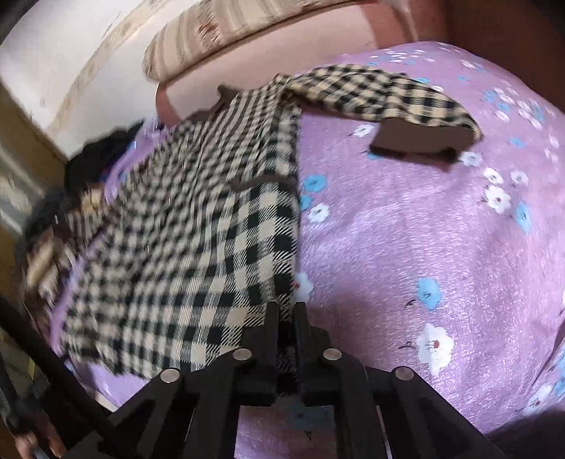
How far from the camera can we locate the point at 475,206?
0.127m

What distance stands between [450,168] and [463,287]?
10.6 centimetres

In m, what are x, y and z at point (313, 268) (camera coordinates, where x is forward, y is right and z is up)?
(0.161, 0.022, -0.027)

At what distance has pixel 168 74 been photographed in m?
0.540

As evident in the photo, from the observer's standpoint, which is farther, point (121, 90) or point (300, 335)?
point (121, 90)

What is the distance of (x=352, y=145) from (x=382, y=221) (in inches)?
4.28

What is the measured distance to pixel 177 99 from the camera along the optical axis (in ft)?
1.982

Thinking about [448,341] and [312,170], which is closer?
[448,341]

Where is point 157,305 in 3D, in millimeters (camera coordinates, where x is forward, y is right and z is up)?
(201, -126, -74)

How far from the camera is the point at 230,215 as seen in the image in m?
0.209

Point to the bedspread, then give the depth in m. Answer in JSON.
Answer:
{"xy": [420, 232], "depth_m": 0.140}

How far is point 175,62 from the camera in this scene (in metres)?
0.508

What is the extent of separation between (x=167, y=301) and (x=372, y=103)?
1.062 feet

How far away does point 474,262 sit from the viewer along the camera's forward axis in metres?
0.109

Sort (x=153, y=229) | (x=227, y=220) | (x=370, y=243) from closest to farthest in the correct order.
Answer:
(x=370, y=243), (x=227, y=220), (x=153, y=229)

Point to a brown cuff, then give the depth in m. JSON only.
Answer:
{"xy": [420, 142], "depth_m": 0.176}

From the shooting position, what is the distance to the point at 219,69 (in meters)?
0.536

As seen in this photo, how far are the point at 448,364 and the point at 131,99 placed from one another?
4.134 ft

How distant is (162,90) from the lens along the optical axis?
0.588 metres
